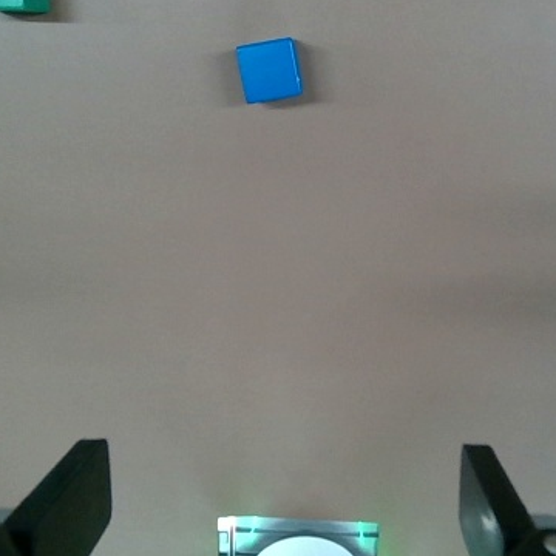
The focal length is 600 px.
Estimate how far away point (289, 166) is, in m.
0.589
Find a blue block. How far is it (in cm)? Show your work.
Pixel: (267, 64)
Edges: (265, 42), (274, 99)
Span in the image = √((274 − 265)² + (99 − 42)²) = 58 px
Real span ≈ 4.8 cm
Depth = focal length × real span / span in the image = 600 × 4.8 / 58 = 49.7 cm
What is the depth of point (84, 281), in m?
0.626
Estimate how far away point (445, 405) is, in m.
0.673
